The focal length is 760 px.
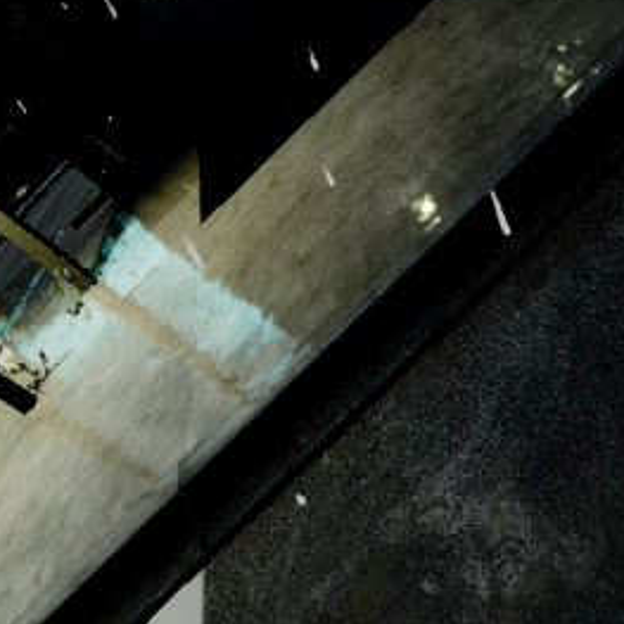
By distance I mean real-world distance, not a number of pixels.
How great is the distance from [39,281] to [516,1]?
1423 centimetres

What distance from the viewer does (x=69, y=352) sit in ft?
33.9

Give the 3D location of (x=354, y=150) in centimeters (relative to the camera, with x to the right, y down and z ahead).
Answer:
(43, -154, 709)

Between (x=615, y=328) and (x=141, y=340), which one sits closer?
(x=615, y=328)

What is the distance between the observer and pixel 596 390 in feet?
10.2

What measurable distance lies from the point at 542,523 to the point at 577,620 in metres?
0.43

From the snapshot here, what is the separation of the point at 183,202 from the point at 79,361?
3.20 m

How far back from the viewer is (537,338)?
3.65 meters

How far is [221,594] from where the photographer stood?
4408 mm

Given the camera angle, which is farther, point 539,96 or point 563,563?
point 539,96

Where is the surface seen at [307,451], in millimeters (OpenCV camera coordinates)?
(10, 784, 4537)

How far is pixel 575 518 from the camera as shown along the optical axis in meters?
2.81

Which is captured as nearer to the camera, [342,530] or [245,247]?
[342,530]

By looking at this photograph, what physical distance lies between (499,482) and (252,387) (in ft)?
7.53

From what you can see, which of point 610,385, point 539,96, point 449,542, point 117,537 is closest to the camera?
point 610,385

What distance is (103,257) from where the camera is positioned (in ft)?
45.3

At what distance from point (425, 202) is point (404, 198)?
37 centimetres

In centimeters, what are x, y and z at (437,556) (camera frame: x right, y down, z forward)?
(55, 101, 327)

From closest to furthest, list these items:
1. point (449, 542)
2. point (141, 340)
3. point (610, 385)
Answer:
1. point (610, 385)
2. point (449, 542)
3. point (141, 340)

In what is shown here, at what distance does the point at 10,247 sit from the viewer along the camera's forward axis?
39.0 metres

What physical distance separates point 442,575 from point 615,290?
1.48 m

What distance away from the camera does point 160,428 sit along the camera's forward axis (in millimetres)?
6025

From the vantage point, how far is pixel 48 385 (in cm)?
994
